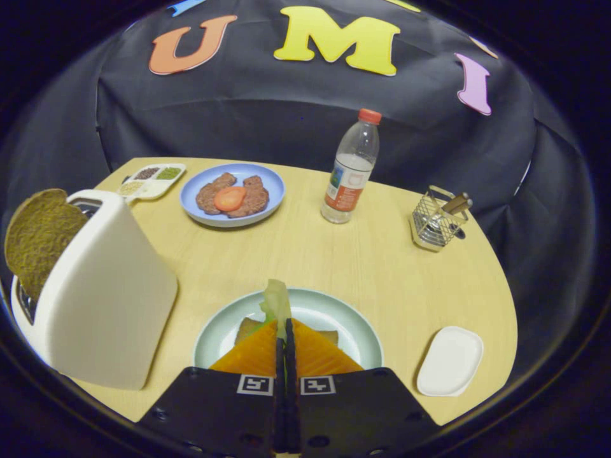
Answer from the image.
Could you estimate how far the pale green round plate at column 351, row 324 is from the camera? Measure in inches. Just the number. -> 8.3
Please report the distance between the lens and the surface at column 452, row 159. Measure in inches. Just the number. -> 21.9
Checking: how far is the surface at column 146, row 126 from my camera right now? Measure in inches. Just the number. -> 18.1
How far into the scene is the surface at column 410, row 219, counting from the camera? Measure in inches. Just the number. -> 16.3
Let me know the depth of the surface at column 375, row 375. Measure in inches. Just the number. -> 2.4
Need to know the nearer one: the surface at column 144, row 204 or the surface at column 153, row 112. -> surface at column 144, row 204
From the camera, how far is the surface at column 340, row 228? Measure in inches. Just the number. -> 14.7
